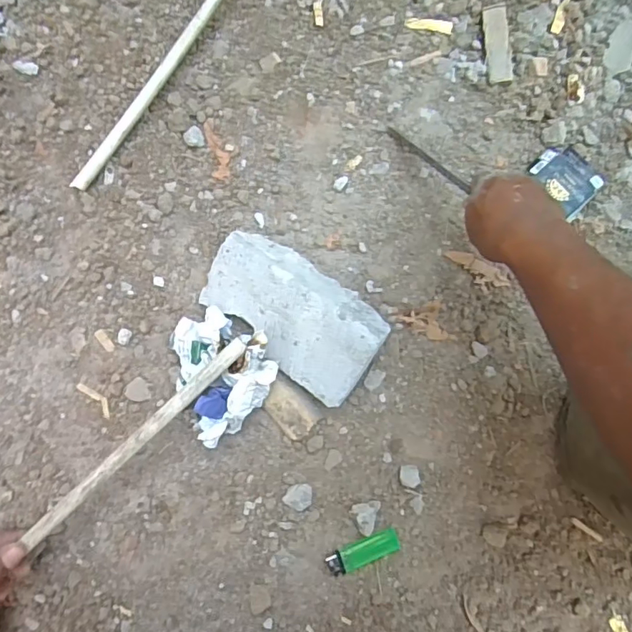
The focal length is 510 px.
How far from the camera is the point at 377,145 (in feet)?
2.069

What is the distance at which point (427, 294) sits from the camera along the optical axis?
1.973 feet

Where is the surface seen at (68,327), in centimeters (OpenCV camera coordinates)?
(-28.0, 1.3, 57.6)

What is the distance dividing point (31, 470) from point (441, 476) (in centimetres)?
44.5

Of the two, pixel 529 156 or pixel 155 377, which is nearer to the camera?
pixel 155 377

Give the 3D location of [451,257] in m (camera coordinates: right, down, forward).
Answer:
(0.163, -0.071, 0.613)

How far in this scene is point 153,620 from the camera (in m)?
0.519

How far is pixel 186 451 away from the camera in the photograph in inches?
22.03

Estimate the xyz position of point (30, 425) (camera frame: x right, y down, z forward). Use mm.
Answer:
(-308, 118, 549)

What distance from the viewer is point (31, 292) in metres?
0.573

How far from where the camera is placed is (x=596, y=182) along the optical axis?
61.5 cm

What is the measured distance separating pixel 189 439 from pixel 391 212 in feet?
1.160

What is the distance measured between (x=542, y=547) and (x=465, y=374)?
208 mm

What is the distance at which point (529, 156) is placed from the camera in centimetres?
63.9

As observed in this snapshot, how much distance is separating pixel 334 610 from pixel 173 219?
0.471 m

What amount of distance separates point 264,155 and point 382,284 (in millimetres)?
214

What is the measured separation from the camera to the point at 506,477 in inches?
22.82

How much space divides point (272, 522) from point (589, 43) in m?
0.710

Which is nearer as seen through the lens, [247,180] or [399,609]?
[399,609]

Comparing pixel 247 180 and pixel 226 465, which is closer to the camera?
pixel 226 465

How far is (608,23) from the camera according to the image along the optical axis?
65.9 centimetres
